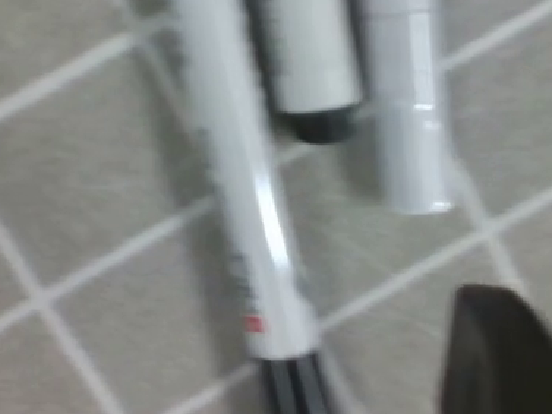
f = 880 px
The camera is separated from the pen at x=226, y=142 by 18 centimetres.
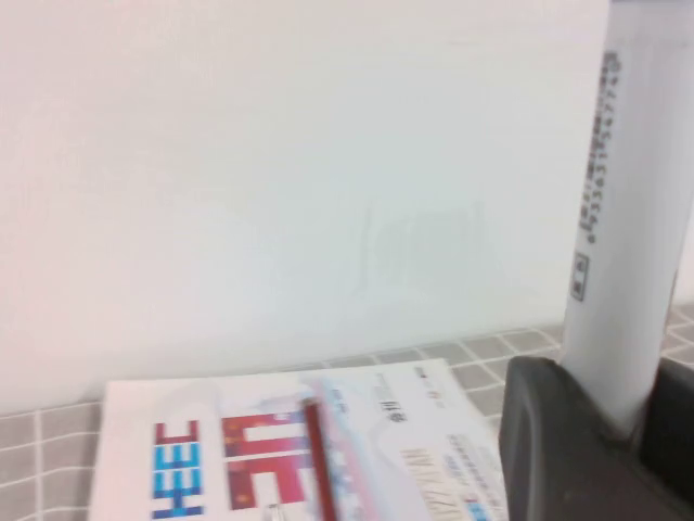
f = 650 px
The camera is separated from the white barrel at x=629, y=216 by 9 centimetres.
